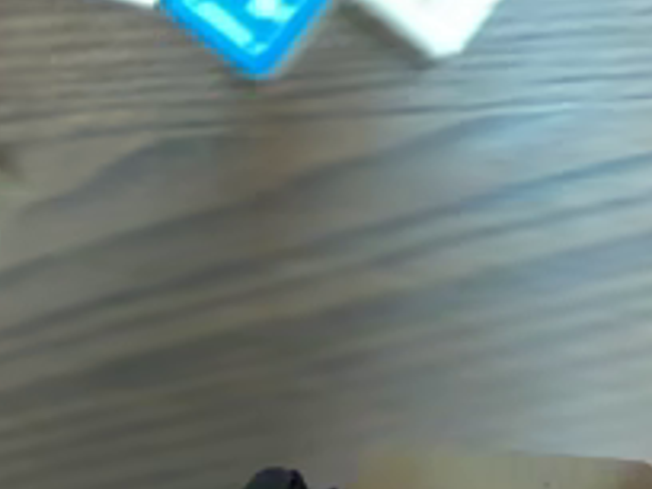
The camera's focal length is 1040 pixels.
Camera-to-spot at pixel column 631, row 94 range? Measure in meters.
around 0.270 meters
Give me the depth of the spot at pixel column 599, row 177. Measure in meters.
around 0.274 meters
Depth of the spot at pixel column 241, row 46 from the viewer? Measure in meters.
around 0.247 meters
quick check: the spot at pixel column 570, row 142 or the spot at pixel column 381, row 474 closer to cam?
the spot at pixel column 381, row 474
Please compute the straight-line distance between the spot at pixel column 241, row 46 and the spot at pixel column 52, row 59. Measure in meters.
around 0.061 meters
